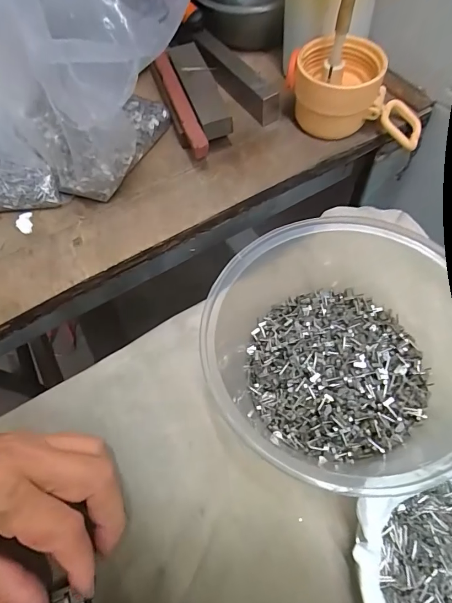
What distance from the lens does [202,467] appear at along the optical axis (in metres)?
0.226

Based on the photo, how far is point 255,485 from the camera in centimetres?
21.7

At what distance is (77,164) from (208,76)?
0.132 meters

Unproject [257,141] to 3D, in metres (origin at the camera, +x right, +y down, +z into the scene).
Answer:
(0.026, -0.132, 0.318)

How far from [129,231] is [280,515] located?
210mm

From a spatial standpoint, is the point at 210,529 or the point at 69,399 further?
the point at 69,399

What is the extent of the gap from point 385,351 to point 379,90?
0.656 feet

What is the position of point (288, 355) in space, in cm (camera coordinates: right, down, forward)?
(3.7, 3.3, 23.2)

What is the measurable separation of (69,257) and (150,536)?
0.189 m

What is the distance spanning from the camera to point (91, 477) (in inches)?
7.43

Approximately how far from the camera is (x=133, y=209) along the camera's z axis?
0.295m

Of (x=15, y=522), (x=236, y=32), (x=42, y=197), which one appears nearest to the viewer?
(x=15, y=522)

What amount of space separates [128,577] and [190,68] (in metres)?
0.352

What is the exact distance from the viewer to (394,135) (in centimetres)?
30.1

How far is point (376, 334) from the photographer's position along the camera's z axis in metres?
0.233

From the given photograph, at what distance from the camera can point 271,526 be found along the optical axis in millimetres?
209

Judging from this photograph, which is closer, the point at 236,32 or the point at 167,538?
the point at 167,538

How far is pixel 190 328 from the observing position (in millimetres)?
275

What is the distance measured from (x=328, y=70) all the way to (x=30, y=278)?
0.263m

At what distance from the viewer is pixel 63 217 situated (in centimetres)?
29.5

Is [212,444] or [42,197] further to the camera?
[42,197]

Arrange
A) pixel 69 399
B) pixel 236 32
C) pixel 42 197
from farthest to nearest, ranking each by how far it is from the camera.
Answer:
pixel 236 32, pixel 42 197, pixel 69 399

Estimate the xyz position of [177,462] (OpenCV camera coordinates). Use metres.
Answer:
(-0.029, 0.096, 0.229)
